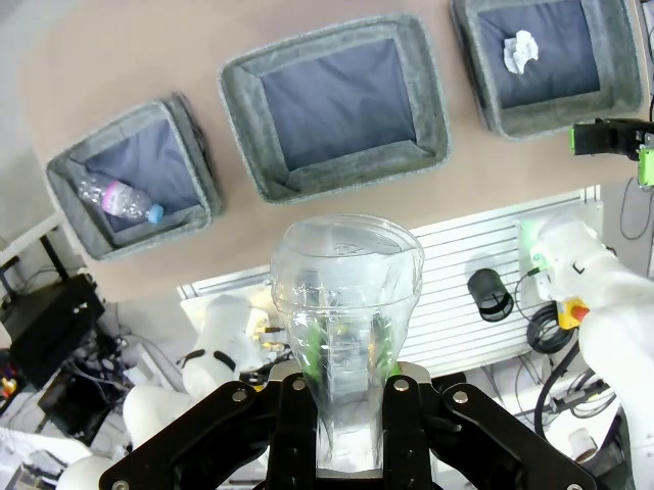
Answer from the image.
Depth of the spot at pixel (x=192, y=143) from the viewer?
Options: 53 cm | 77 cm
53 cm
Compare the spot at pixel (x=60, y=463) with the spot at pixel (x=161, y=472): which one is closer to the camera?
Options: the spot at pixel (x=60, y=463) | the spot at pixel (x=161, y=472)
the spot at pixel (x=161, y=472)
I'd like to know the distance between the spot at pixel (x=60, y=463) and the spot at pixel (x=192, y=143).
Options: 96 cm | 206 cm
206 cm
